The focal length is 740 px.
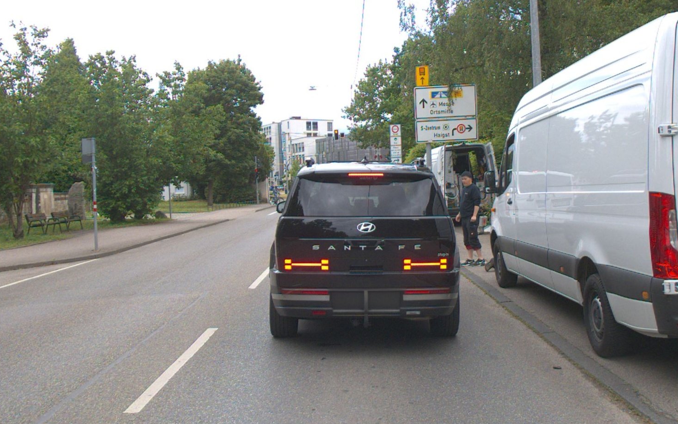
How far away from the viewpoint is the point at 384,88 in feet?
204

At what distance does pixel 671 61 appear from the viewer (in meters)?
5.03

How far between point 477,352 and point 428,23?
20074mm

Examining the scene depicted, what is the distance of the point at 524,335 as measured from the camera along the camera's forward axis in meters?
7.63

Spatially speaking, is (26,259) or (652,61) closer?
(652,61)

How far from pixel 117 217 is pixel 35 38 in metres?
12.8

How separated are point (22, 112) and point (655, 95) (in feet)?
69.6

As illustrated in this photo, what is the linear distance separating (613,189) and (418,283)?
188 centimetres

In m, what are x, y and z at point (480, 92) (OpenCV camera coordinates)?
(5.02, -4.02, 26.01)

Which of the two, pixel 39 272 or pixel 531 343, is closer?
pixel 531 343

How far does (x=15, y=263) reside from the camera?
1775 centimetres

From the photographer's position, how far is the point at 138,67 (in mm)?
33315

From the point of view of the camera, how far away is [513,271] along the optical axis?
10.5 m

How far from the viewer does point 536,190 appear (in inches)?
333

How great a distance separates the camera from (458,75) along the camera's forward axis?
2657cm

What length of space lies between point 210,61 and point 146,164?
96.5ft

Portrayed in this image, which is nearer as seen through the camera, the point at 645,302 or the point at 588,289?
the point at 645,302

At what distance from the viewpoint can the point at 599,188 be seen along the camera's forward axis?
20.9 ft

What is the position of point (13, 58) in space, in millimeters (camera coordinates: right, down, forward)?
(-10429, -4690, 24155)

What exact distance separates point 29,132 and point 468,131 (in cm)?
1367

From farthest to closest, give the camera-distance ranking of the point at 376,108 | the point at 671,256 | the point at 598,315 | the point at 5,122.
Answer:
the point at 376,108 → the point at 5,122 → the point at 598,315 → the point at 671,256

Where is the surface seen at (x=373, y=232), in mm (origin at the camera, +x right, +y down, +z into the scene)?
(318, 174, 6786)

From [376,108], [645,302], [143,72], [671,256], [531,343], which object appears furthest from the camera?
[376,108]
